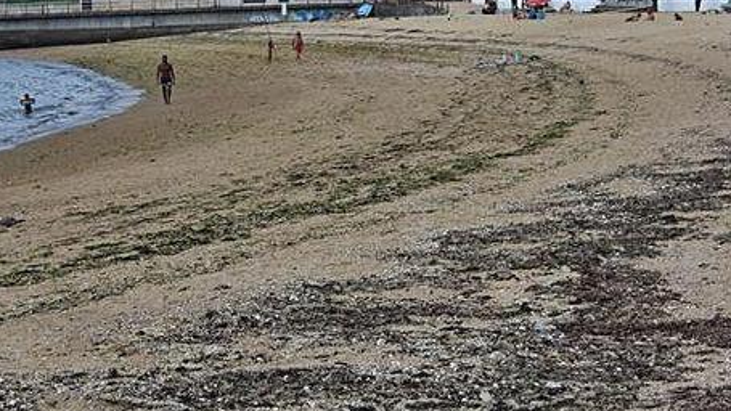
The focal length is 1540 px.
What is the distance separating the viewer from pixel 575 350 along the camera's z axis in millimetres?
10577

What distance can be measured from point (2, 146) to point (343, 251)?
19189mm

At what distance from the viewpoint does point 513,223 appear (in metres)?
16.1

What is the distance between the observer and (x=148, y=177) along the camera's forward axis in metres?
24.3

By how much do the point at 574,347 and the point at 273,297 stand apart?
3157 millimetres

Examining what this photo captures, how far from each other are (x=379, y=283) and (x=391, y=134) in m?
14.7

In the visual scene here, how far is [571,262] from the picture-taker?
13.7 meters

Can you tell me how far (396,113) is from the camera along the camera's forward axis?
32222mm

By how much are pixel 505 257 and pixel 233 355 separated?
394 cm

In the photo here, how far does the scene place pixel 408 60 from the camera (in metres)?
51.8

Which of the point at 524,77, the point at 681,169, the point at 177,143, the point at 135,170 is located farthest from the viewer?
the point at 524,77

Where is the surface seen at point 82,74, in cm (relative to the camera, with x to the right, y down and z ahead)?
(-1166, -540, 6307)

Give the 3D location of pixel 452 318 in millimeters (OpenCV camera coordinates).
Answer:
(657, 860, 11741)

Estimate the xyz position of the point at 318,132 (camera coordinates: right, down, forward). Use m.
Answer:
(-0.89, -1.40, 29.55)

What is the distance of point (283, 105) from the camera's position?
37.4 metres

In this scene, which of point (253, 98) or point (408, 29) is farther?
point (408, 29)

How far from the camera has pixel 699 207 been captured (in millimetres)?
16226

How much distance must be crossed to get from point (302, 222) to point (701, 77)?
17.6m

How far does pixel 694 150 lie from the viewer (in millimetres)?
21056

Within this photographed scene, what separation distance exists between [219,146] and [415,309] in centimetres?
1693

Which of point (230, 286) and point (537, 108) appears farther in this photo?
point (537, 108)

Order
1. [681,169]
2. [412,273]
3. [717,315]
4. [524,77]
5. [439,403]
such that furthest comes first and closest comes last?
[524,77], [681,169], [412,273], [717,315], [439,403]

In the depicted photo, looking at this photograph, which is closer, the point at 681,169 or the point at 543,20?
the point at 681,169
